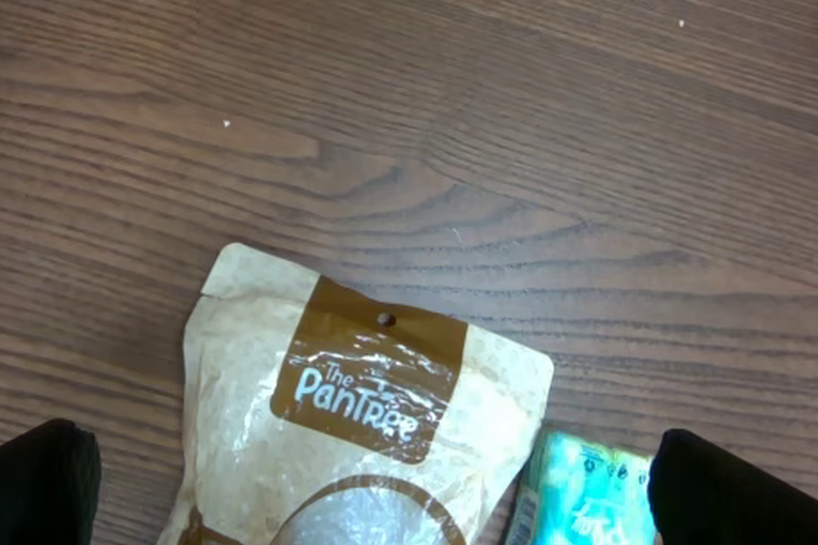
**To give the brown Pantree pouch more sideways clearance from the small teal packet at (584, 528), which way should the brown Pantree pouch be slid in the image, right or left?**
left

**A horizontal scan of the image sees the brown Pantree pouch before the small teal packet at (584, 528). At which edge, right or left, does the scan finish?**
right

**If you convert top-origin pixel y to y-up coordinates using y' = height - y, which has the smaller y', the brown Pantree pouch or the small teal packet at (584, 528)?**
the small teal packet

